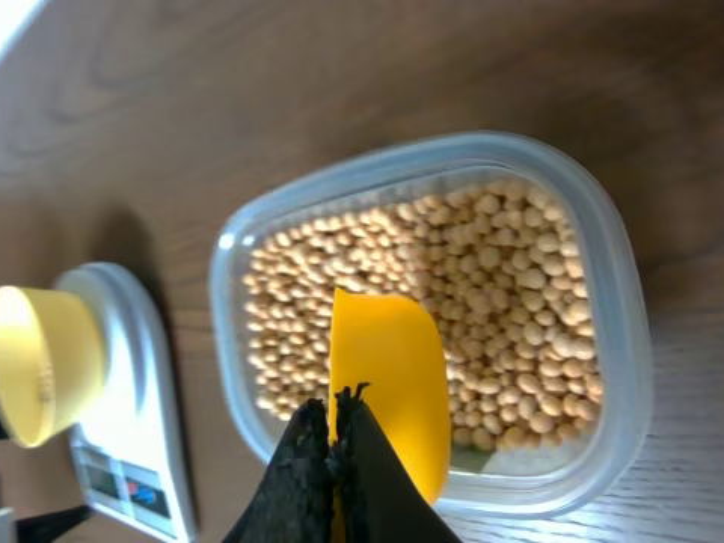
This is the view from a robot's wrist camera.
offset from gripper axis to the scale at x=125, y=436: left 151 millimeters, down 208 millimeters
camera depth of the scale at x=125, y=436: 383 millimeters
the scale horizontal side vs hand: left
